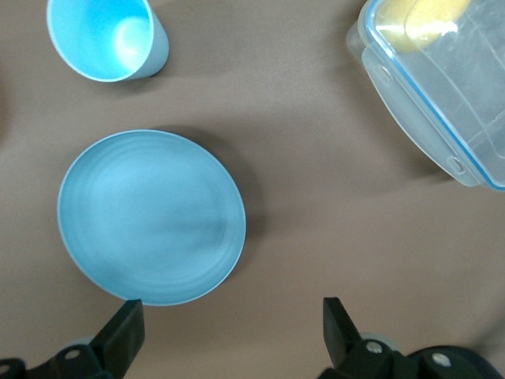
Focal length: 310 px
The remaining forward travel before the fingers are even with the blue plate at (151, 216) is 18cm.
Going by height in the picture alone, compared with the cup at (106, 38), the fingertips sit lower.
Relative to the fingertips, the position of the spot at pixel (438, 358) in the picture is lower.
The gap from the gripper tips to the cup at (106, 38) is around 27cm.
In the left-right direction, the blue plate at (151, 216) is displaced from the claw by 10cm to the left.
